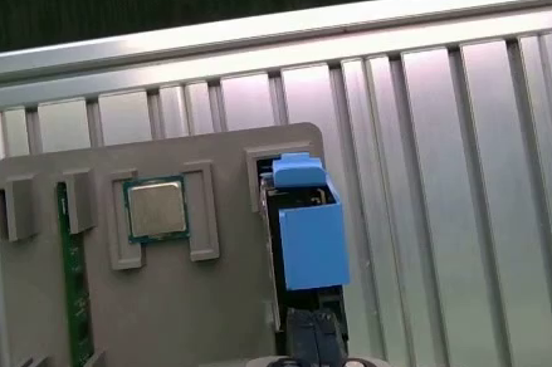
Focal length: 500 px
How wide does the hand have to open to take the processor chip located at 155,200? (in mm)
34 mm
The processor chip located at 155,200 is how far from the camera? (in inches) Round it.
12 in
